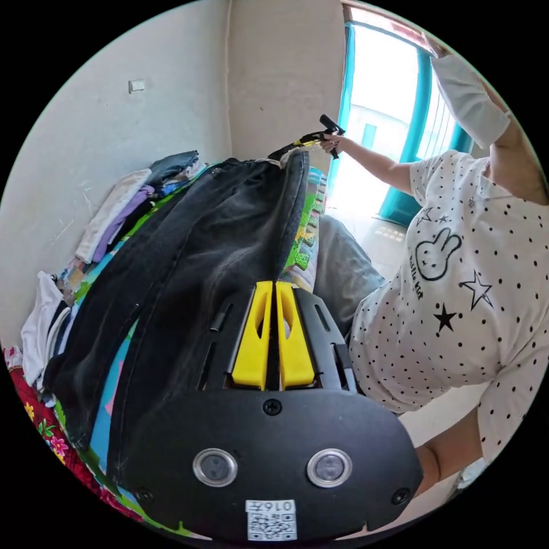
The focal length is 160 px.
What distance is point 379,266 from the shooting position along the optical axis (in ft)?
4.191

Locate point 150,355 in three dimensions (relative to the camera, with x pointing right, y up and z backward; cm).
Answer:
(-23.9, -14.3, -23.1)

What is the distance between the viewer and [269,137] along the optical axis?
1304 millimetres

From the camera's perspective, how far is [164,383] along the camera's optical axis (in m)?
0.208

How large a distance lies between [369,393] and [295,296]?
0.389 meters

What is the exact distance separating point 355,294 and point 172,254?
22.85 inches

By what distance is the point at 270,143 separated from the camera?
1.354m

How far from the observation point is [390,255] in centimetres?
134.4

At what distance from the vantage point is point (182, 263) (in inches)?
13.79

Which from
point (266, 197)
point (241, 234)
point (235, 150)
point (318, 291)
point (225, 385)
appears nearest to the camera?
point (225, 385)

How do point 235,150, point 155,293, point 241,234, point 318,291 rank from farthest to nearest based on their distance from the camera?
point 235,150, point 318,291, point 241,234, point 155,293

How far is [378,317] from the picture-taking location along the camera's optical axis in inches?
13.13

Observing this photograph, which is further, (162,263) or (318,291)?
(318,291)

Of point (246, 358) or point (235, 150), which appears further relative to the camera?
point (235, 150)

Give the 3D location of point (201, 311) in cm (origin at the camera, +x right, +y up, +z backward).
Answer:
(-14.3, -6.0, -28.9)

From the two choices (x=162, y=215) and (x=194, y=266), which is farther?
(x=162, y=215)

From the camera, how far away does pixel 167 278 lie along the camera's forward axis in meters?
0.326

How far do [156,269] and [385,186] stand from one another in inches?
85.99

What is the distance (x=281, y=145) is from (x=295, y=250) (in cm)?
165.8

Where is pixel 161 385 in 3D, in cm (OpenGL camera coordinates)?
(-20.1, -18.6, -20.4)

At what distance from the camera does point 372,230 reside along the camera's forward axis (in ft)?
5.091

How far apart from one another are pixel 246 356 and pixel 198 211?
0.516 meters

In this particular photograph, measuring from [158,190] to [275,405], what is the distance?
900 millimetres
